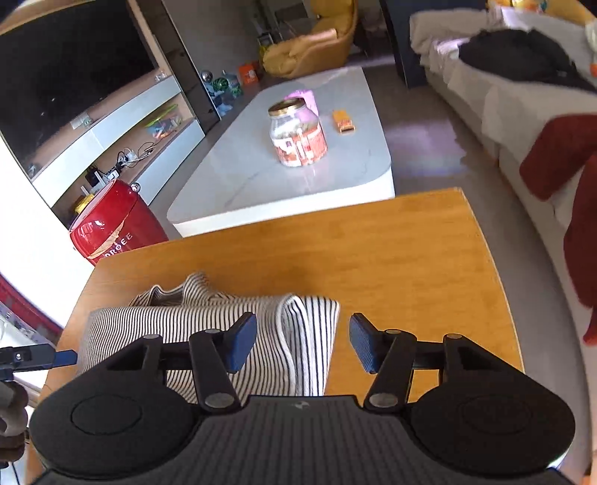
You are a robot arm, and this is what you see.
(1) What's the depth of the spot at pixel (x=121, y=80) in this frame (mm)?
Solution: 1539
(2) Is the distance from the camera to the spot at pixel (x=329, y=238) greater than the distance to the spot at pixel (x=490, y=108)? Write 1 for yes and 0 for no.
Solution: 0
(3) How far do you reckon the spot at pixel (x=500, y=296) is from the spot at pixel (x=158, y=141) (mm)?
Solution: 2603
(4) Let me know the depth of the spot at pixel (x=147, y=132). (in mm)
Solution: 2048
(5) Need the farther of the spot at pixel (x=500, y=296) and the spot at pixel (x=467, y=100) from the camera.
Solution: spot at pixel (x=467, y=100)
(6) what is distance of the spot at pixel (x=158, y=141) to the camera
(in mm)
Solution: 2094
